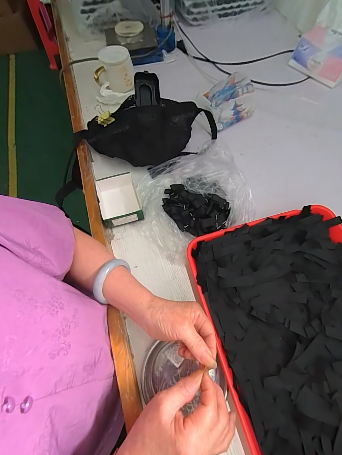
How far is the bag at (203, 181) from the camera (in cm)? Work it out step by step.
Opposite edges: (142, 230), (243, 176)
Real span ~ 24.4 cm
Span in the image = sqrt((243 - 142)**2 + (230 - 176)**2) = 115 px
Focal length ~ 210 px
Depth = focal length * real span / span in the image = 210 * 24.4 / 115 = 44.6 cm
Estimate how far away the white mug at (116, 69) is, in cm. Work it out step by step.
Opposite edges: (114, 45), (114, 92)
Real span ~ 13.1 cm
Span in the image = 92 - 45 = 47 px
Depth = focal length * real span / span in the image = 210 * 13.1 / 47 = 58.5 cm
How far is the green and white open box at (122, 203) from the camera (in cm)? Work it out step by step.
Opposite edges: (112, 176), (124, 224)
Real span ~ 10.9 cm
Span in the image = sqrt((124 - 112)**2 + (224 - 176)**2) = 49 px
Depth = focal length * real span / span in the image = 210 * 10.9 / 49 = 46.7 cm
